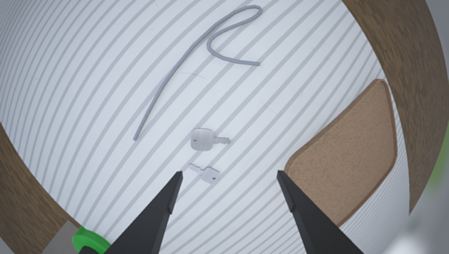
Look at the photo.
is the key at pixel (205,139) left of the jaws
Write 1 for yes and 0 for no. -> 1
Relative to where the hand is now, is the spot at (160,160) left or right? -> left
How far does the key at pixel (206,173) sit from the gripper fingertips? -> around 4.0 in
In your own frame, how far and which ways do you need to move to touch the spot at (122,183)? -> 5.4 in to the left, 2.8 in down, 2.5 in forward
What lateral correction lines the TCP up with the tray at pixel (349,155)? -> 7.9 in to the right
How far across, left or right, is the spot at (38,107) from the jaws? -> 10.9 in to the left
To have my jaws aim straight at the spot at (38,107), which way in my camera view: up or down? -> up
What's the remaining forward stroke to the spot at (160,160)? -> around 3.0 in
